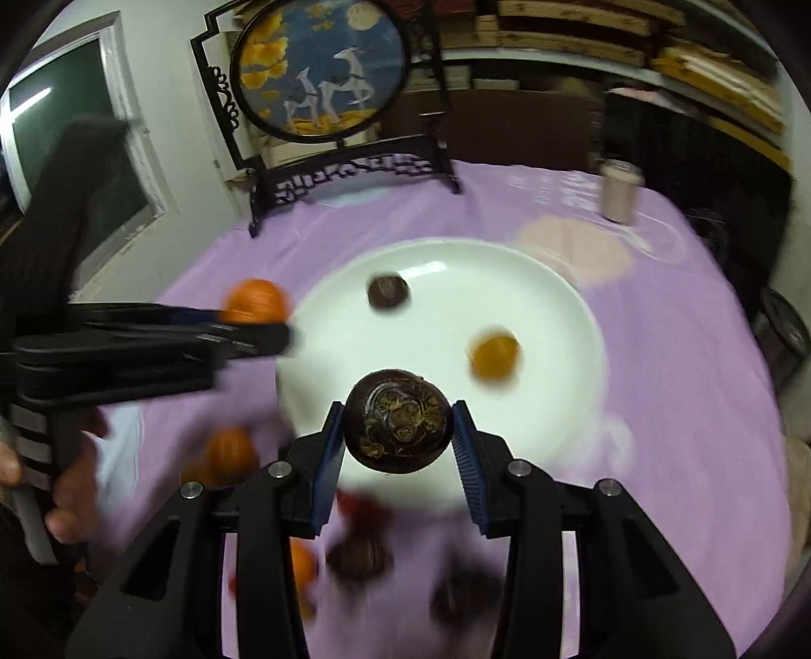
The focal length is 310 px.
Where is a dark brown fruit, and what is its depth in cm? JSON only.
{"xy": [398, 419], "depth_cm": 10.6}
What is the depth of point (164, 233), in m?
1.006
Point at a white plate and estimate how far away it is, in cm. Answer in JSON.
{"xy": [469, 287], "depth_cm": 29.7}
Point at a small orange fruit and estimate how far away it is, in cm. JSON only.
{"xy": [257, 300], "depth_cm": 15.6}
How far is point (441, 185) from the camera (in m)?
0.523
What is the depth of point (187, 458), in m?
0.211
